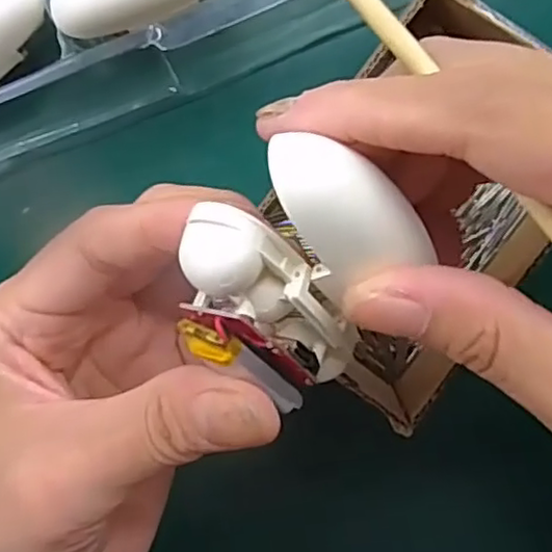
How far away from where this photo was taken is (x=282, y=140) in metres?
0.132

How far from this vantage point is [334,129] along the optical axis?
5.30 inches

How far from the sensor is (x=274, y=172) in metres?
0.129

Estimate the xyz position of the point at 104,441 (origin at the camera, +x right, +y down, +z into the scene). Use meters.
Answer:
(-0.038, 0.035, 0.155)

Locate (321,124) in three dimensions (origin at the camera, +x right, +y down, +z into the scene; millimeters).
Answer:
(9, -31, 135)

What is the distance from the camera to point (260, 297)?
0.146 m

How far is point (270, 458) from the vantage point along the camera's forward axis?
1.114 ft

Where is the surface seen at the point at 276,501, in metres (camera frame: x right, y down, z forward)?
(-0.002, 0.102, 0.338)

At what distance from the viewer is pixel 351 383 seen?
22.1 cm

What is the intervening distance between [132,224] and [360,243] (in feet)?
0.176

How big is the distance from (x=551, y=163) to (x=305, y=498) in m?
0.255

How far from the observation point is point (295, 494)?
341mm

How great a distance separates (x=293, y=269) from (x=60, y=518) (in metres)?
0.074

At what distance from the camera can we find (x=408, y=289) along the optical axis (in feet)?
0.455

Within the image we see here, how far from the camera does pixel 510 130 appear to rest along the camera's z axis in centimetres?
12.1
